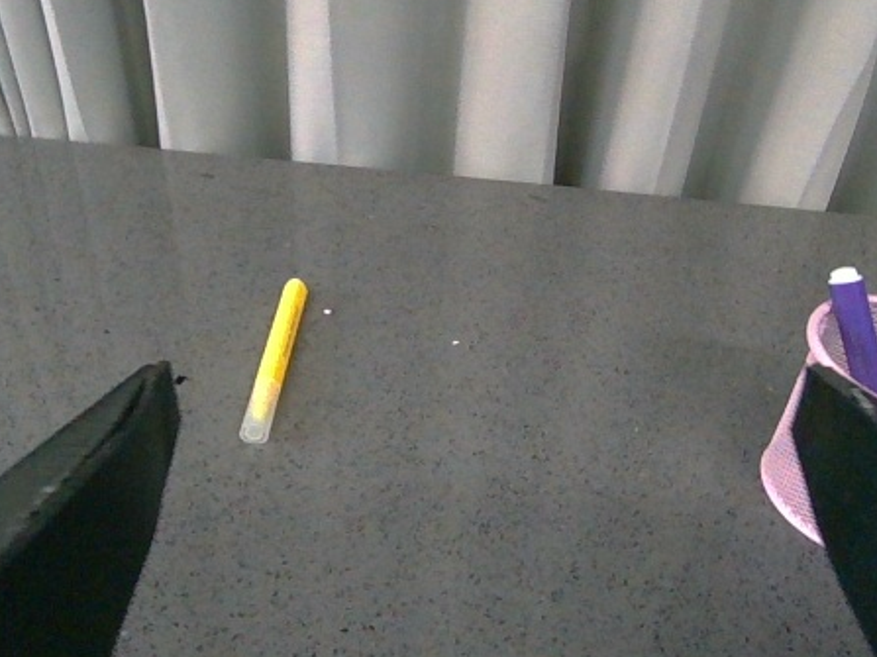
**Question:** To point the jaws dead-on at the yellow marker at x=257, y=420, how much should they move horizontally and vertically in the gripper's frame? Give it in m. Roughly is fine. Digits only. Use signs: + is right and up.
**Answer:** [-0.09, -0.23]

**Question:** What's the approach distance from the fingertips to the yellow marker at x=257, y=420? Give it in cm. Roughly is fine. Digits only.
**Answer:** 24

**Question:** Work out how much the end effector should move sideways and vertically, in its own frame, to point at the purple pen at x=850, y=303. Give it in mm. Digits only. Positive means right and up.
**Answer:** [199, -142]

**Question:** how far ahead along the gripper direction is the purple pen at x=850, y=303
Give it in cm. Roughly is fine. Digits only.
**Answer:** 22

